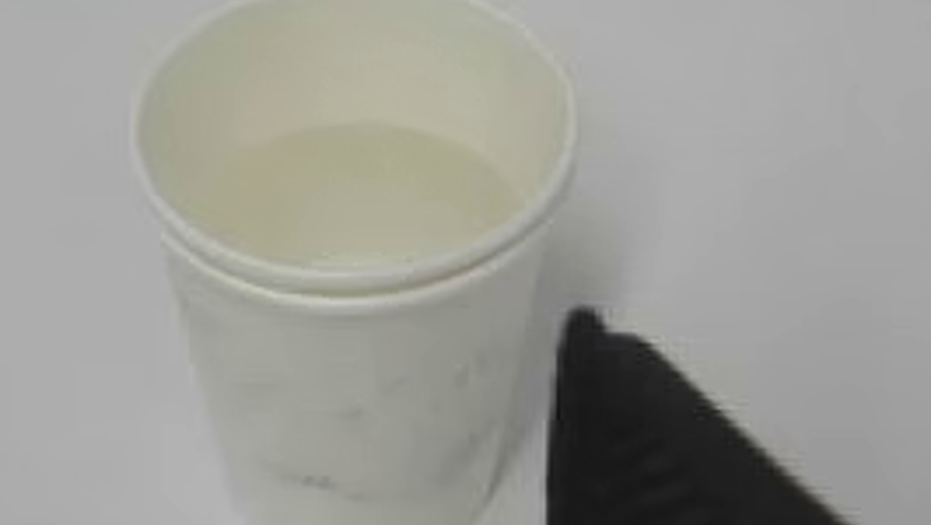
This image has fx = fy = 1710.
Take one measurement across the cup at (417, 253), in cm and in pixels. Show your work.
Physical size ≈ 6.2 cm
Edges: (182, 321), (552, 215)
Apparent size = √((552 − 182)² + (321 − 215)²) = 385 px
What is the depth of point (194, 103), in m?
0.291
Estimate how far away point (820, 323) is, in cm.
34.2
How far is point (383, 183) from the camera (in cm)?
30.6
